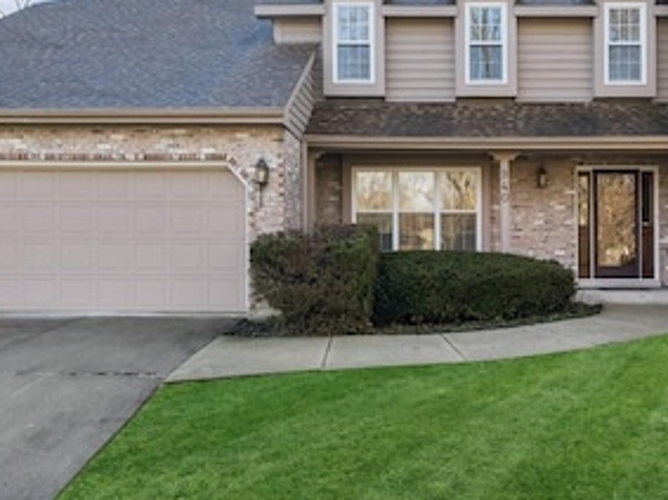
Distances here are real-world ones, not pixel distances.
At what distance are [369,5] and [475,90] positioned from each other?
2461 mm

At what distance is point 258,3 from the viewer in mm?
15267

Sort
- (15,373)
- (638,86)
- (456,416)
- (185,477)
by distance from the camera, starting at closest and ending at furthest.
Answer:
1. (185,477)
2. (456,416)
3. (15,373)
4. (638,86)

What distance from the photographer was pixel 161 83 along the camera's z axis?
12.2m

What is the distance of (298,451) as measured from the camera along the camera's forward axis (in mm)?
5101

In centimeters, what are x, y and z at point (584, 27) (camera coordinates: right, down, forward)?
(461, -410, 1376)

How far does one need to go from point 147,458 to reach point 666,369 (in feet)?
15.2

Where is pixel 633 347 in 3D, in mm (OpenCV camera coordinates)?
(3277, 1060, 8296)

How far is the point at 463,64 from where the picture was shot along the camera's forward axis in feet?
45.3

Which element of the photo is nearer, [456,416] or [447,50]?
[456,416]

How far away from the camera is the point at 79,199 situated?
1175cm

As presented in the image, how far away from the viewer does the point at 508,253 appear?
500 inches

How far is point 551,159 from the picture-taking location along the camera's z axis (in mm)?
13771

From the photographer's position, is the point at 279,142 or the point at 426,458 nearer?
the point at 426,458

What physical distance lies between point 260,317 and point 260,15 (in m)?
6.00

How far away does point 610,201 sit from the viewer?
558 inches

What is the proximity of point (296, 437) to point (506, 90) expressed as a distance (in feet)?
32.6

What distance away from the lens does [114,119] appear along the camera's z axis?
443 inches

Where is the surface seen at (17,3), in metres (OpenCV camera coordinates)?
(-10.83, -8.54, 27.06)

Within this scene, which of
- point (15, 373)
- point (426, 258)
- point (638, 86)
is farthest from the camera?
point (638, 86)

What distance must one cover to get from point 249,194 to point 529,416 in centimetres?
658

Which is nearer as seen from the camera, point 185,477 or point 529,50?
point 185,477

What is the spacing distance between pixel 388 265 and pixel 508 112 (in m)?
4.43
